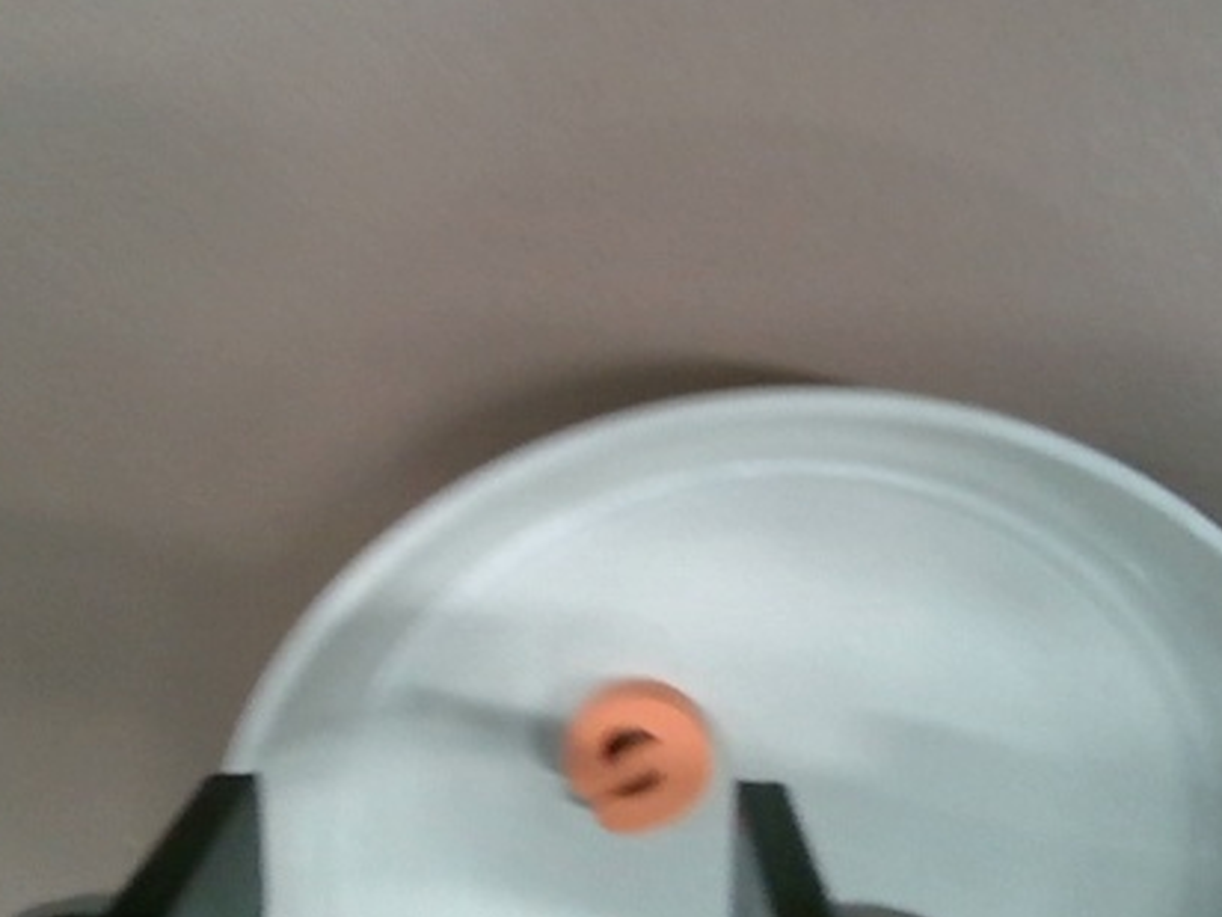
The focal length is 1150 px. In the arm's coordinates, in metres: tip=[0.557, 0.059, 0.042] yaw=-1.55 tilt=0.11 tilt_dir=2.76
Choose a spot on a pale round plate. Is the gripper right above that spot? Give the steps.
Pale round plate: pixel (1057, 731)
Going straight down, the gripper lands at: (526, 704)
Offset right in the picture ≈ 0.093 m
Offset up in the picture ≈ -0.005 m
Picture right, in the arm's axes = (cos(yaw), sin(yaw)) = (cos(-1.55), sin(-1.55)) = (0.021, -1.000)
Picture up, in the arm's axes = (-sin(yaw), cos(yaw)) = (1.000, 0.021)
Move = offset right · picture right + offset up · picture up = 0.093 · (0.021, -1.000) + (-0.005) · (1.000, 0.021) = (-0.003, -0.093) m
Target = tip + move = (0.557, 0.059) + (-0.003, -0.093) = (0.554, -0.034) m
Length of the move = √((-0.003)² + (-0.093)²) = 0.093 m
Lined up (within 0.02 m)? 0.093 ≥ 0.02, so no
